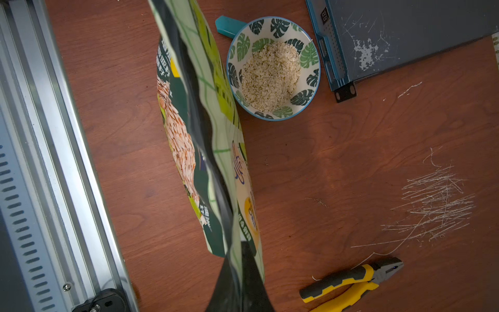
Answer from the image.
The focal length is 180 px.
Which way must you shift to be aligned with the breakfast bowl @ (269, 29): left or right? Right.
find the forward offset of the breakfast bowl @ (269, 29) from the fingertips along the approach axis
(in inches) 8.6 inches.
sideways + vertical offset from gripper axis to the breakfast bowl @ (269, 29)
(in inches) Right by 1.4 inches, up by 4.8 inches.
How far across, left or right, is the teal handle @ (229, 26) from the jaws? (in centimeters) Left by 2.0 centimeters.
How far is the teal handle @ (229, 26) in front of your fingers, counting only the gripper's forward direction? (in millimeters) 251 millimeters.
